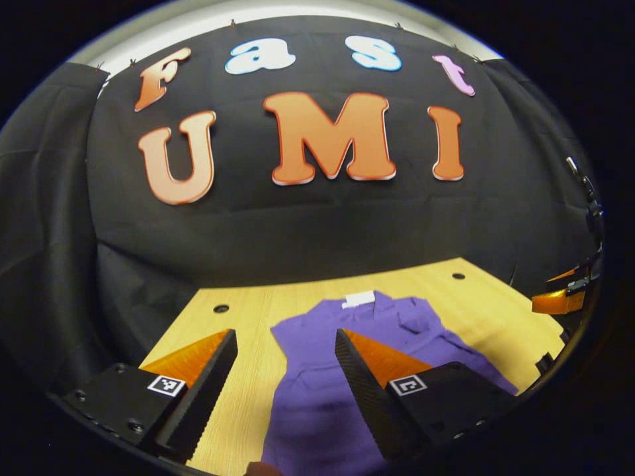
Query: how far away is the surface at (200, 362) from the surface at (391, 306)
(in centimetres) Use a full sentence.
Result: The estimated distance from the surface at (200, 362) to the surface at (391, 306) is 60.5 cm.
Query: Work out how far the surface at (440, 280) is from the camera's viewpoint. (in centimetres) Use a full sentence.
Result: The range from the camera to the surface at (440, 280) is 70.0 cm.
Query: Do you think the surface at (391, 306) or the surface at (200, 362) is closer to the camera? Use a full sentence.
Result: From the camera's viewpoint, the closer of the surface at (391, 306) and the surface at (200, 362) is the surface at (200, 362).
